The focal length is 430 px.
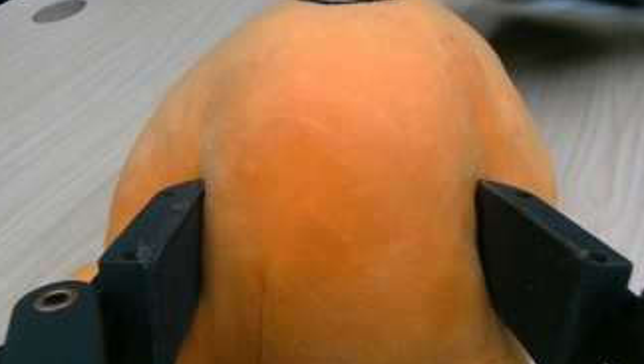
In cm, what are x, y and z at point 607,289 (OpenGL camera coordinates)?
(4.3, -1.6, -6.7)

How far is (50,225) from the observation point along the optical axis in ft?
0.676

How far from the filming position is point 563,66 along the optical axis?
0.256m

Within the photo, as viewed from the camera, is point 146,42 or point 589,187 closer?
point 589,187

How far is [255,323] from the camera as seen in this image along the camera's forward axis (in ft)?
0.266

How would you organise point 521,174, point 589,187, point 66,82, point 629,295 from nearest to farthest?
point 629,295, point 521,174, point 589,187, point 66,82

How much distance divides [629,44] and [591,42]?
0.020 m

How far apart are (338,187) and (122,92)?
0.252 metres

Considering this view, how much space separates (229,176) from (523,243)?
5.5cm

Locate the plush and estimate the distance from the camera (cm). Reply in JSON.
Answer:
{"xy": [348, 160], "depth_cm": 7.9}

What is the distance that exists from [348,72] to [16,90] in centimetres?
31.4

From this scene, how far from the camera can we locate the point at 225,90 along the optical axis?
8.9 cm

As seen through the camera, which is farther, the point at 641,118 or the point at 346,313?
the point at 641,118

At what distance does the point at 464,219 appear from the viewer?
0.088m

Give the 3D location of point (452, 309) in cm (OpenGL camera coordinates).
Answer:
(2.4, -2.4, -8.2)

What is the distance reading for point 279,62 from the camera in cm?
8.5

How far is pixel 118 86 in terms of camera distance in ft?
0.943

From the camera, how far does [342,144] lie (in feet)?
0.259
